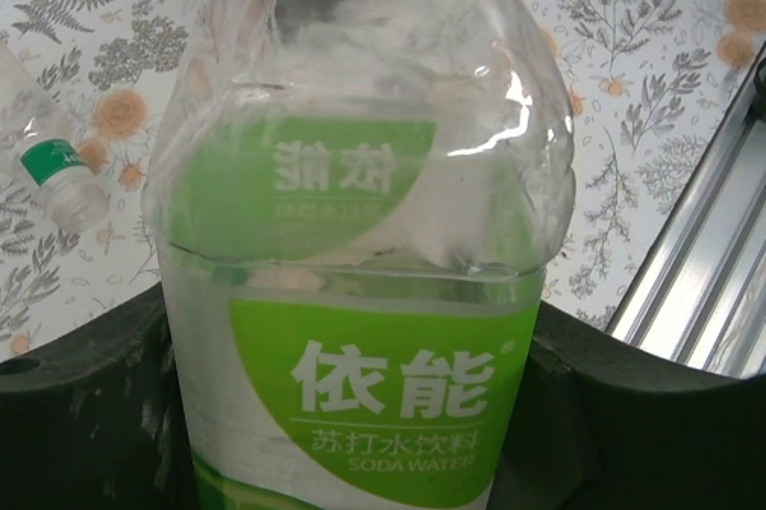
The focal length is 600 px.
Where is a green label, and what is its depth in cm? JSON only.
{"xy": [47, 157], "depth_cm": 39.5}
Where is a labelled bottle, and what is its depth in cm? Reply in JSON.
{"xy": [11, 122], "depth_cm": 40.3}
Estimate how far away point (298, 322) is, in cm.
8.2
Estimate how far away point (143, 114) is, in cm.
46.2
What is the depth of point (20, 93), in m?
0.416
